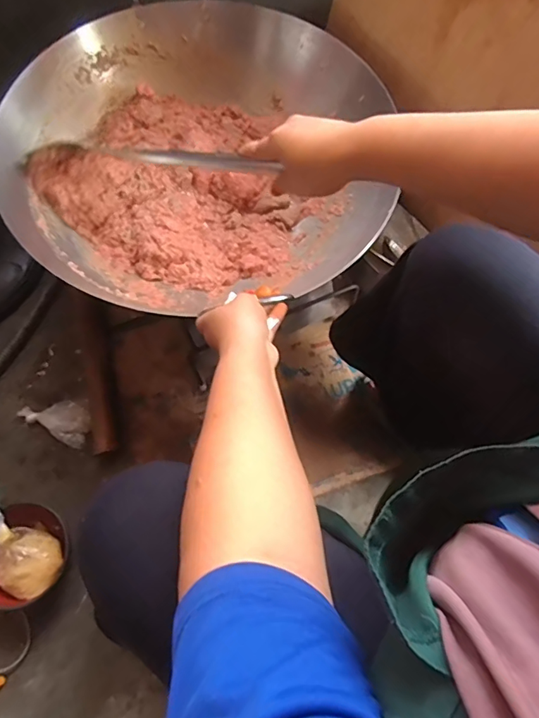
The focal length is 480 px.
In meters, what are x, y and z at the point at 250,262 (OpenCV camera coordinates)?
(-0.030, -0.155, 0.771)

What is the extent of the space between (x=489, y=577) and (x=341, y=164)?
34.4cm

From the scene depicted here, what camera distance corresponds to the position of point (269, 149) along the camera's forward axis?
0.466 meters

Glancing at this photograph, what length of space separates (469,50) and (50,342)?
837 mm

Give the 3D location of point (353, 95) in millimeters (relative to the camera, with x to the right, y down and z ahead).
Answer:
(144, -448, 804)

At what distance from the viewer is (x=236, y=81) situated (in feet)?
2.930

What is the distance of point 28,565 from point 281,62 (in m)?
0.875

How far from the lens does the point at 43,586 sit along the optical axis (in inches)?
27.99

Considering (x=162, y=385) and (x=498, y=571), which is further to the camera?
(x=162, y=385)

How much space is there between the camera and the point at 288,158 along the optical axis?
44.7cm

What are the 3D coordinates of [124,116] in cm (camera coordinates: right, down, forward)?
(-24.0, -40.4, 79.5)

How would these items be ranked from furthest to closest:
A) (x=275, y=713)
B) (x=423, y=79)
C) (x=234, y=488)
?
1. (x=423, y=79)
2. (x=234, y=488)
3. (x=275, y=713)

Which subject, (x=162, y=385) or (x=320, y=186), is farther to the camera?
(x=162, y=385)

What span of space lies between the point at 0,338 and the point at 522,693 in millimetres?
957

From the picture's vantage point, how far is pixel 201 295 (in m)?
0.717

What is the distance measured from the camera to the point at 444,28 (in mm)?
677

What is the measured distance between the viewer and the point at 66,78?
778 mm

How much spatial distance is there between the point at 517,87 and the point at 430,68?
0.146 metres

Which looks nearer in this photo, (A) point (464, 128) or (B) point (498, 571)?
(B) point (498, 571)

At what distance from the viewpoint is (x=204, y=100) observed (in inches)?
35.42

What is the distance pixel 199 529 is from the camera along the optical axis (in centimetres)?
30.0

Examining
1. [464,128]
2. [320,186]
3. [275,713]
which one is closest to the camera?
[275,713]

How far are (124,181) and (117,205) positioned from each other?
0.137 ft
